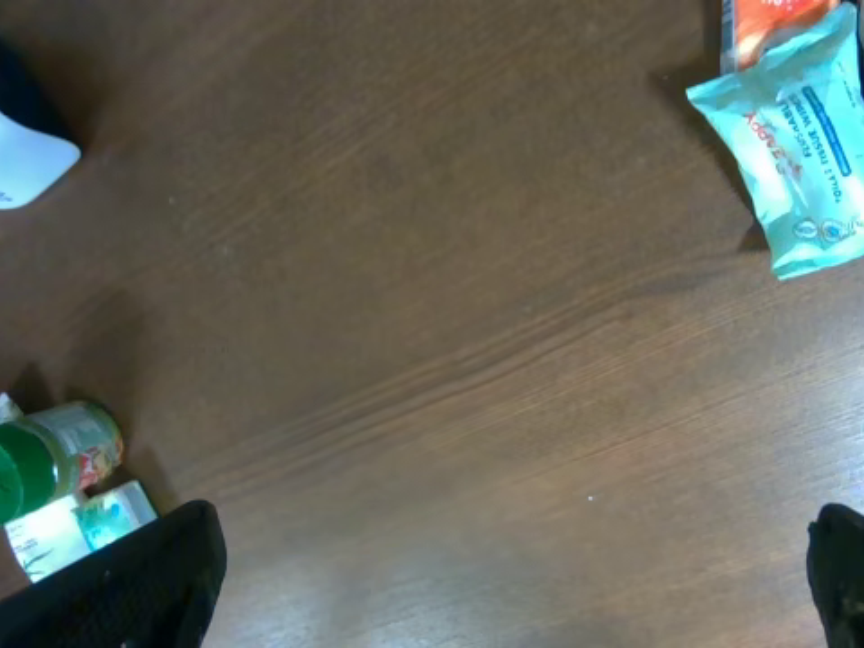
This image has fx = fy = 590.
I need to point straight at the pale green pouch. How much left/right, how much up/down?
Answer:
13.4 cm to the right and 4.8 cm up
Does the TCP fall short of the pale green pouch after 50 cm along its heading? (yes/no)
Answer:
no
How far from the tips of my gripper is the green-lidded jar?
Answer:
44.5 cm
